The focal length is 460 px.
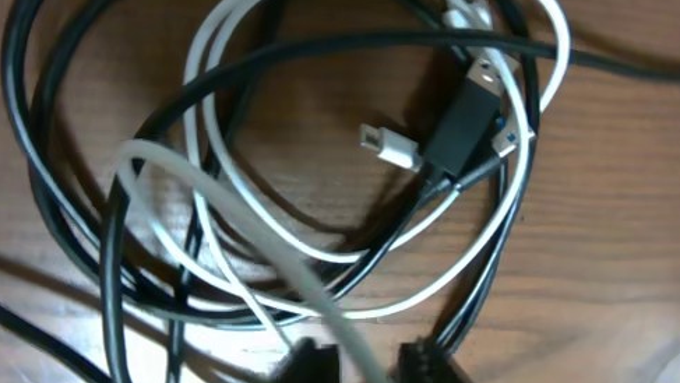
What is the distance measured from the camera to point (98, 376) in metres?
0.146

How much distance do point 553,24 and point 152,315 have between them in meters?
0.161

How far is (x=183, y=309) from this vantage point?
0.468ft

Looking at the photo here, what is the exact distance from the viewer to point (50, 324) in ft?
0.461

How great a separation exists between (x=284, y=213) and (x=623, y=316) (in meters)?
0.155

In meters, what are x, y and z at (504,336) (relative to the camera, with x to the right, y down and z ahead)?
(0.066, 0.058, 0.177)

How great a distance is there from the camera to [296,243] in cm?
14.6

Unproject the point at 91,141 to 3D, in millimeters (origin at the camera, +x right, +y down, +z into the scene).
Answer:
(-70, -14, 132)

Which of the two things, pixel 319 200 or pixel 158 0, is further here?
pixel 319 200

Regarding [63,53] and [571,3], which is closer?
[63,53]

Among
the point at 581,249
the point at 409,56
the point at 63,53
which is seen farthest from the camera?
the point at 581,249

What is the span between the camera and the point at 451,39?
129mm

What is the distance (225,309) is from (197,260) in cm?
1.9

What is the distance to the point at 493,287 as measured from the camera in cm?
17.0

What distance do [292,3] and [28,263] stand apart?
107 millimetres

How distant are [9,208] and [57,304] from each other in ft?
0.101

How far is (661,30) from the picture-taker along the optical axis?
161 mm

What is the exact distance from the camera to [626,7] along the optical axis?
0.156m

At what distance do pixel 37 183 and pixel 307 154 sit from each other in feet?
0.241

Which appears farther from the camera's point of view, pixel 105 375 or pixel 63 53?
pixel 105 375

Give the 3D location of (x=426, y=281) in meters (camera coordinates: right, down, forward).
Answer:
(0.032, 0.033, 0.164)

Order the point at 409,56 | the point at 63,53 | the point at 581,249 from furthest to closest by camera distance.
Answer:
the point at 581,249
the point at 409,56
the point at 63,53

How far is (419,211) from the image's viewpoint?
0.514 feet
